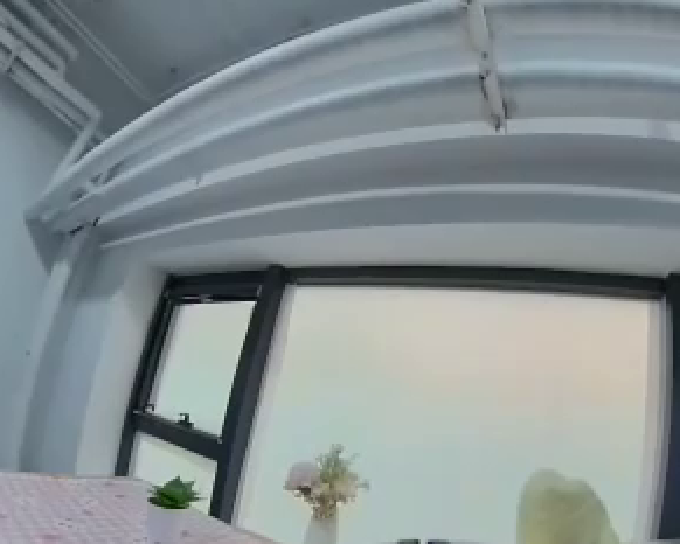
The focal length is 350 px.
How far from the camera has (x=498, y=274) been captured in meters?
1.249

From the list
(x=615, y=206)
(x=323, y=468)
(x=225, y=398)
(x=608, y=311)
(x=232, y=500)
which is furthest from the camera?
(x=225, y=398)

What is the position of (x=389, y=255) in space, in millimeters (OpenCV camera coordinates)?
(190, -68, 1420)

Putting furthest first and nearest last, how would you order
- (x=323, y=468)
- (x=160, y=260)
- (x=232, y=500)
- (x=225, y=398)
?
(x=160, y=260)
(x=225, y=398)
(x=232, y=500)
(x=323, y=468)

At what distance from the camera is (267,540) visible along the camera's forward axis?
845 mm

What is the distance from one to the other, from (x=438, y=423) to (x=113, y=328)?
6.389ft

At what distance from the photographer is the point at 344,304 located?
160.4 centimetres

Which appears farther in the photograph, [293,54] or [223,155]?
[223,155]

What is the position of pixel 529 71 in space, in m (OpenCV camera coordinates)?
(0.451, -0.548, 0.820)

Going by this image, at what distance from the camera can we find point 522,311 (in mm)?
1175

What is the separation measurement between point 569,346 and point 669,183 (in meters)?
0.628

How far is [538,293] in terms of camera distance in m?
1.171

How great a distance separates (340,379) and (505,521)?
33.51 inches

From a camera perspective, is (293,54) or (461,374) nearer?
(293,54)

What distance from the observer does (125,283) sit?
2.130 metres

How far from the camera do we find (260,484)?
139.2cm

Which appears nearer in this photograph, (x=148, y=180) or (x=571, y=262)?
(x=571, y=262)

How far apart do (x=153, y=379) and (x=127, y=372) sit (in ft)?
0.534

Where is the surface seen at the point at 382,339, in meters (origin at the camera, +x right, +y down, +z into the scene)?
(0.166, 0.271, 1.417)

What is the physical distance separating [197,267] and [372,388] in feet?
4.313

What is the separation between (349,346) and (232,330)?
2.503 ft

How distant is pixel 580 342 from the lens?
1016mm

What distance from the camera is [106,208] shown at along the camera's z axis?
2.123m
